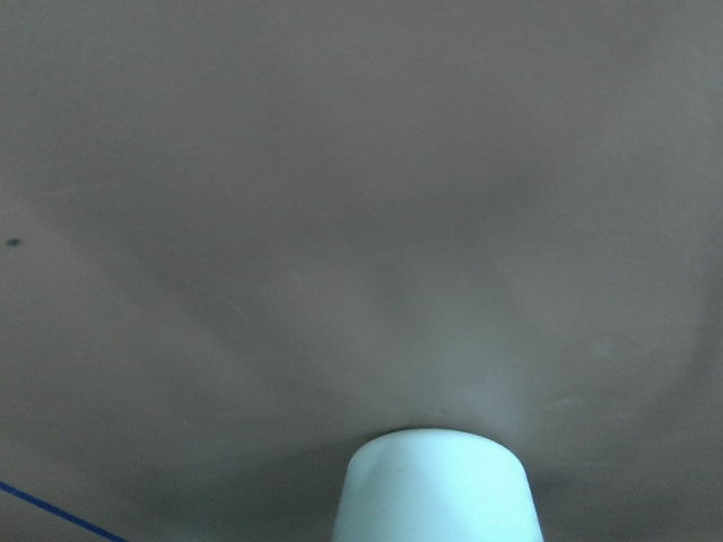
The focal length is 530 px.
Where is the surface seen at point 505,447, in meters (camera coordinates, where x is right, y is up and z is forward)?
(0.045, -0.055, 0.165)

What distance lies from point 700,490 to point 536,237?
0.466 feet

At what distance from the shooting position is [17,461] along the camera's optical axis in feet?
0.677

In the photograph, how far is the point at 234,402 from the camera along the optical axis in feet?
0.516

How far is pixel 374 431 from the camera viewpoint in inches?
6.47

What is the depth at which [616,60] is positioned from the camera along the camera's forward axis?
74 millimetres

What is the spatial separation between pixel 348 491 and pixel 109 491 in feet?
0.411

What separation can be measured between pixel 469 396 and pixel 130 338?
9.1 cm

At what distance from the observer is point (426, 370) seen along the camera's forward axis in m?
0.136

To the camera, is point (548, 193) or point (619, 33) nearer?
point (619, 33)

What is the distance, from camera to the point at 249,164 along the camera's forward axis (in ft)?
0.301

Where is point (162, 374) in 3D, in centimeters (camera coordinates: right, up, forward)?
(-5.6, -2.8, 14.8)

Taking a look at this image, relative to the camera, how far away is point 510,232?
99mm

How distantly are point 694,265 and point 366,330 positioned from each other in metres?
0.069

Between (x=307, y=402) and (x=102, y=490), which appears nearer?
(x=307, y=402)

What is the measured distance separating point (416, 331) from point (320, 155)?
0.053 m

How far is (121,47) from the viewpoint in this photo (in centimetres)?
7.8

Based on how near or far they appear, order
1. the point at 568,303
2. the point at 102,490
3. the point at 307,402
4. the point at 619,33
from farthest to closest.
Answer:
the point at 102,490 → the point at 307,402 → the point at 568,303 → the point at 619,33

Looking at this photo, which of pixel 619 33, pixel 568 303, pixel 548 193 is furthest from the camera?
pixel 568 303

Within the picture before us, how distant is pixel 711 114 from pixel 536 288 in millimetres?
45

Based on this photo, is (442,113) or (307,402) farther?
(307,402)

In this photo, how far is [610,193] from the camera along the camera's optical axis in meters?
0.091

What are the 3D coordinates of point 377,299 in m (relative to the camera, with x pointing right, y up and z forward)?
(0.004, -0.006, 0.117)
